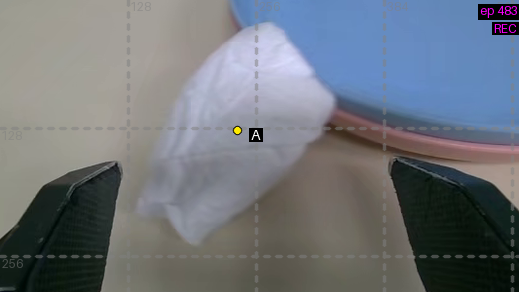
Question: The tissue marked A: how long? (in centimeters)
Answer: 7.2

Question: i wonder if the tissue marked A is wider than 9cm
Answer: no

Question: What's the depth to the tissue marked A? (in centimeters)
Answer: 11.8

